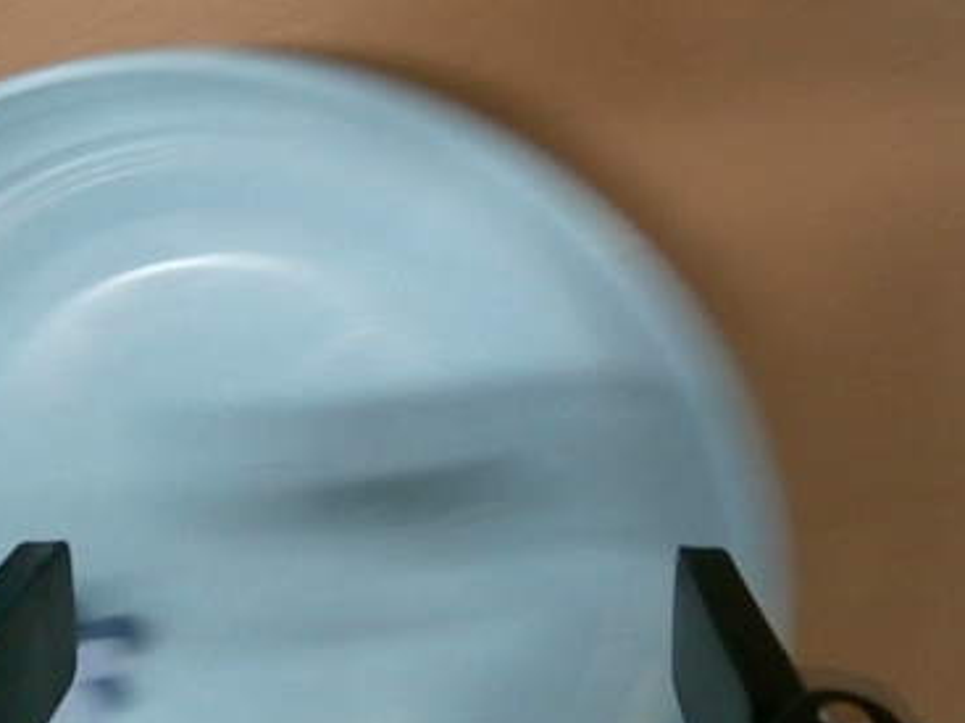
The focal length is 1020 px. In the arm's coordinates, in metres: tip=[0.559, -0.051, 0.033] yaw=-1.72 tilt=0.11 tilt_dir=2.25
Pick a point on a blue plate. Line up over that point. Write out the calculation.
Blue plate: at (372, 424)
Going straight down, the gripper lands at: (398, 505)
Gap right in the image ≈ -0.005 m
Gap up in the image ≈ 0.017 m
Image right, in the arm's axes = (cos(yaw), sin(yaw)) = (cos(-1.72), sin(-1.72)) = (-0.149, -0.989)
Image up, in the arm's axes = (-sin(yaw), cos(yaw)) = (0.989, -0.149)
Move = gap right × image right + gap up × image up = -0.005 × (-0.149, -0.989) + 0.017 × (0.989, -0.149) = (0.018, 0.002) m
Goal = tip + move = (0.559, -0.051) + (0.018, 0.002) = (0.577, -0.049) m
Length of the move = √(0.018² + 0.002²) = 0.018 m
Lined up already (within 0.02 m)? 0.018 < 0.02, so yes
